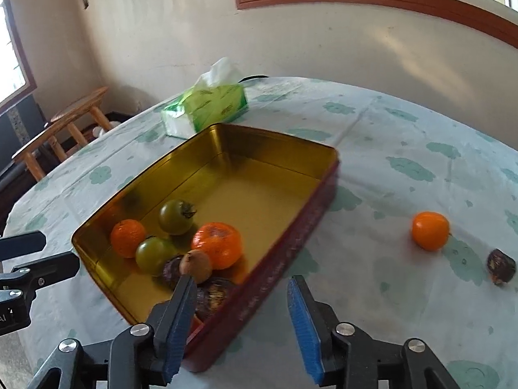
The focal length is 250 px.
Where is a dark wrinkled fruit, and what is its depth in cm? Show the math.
Location: (171, 274)
Endpoints: (169, 287), (173, 257)
Size in the image = √((173 − 169)² + (287 − 257)²) = 30 px
True size ≈ 2.5 cm
Distance from the camera = focal length × true size / size in the image = 250 × 2.5 / 30 = 20.8 cm
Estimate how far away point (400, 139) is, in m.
0.316
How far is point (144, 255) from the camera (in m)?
0.207
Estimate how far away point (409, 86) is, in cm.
51.8
